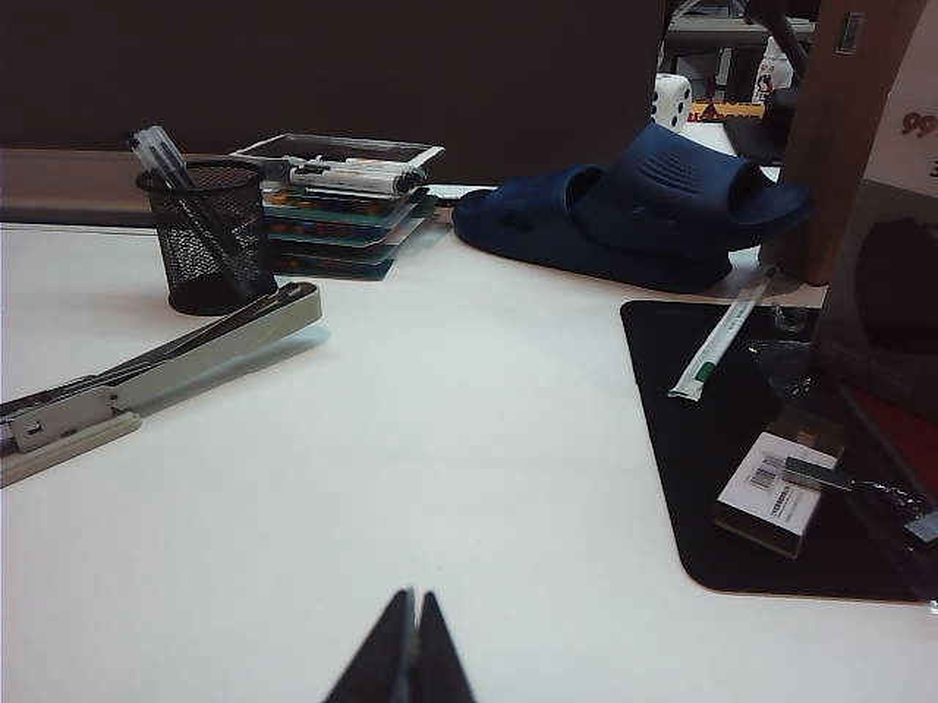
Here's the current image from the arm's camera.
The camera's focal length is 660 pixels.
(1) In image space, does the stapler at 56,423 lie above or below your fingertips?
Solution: above
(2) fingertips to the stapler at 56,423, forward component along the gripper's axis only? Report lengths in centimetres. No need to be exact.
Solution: 22
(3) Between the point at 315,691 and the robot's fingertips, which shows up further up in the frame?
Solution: the robot's fingertips
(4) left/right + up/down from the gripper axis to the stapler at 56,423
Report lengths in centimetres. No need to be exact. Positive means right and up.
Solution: (-22, -14)
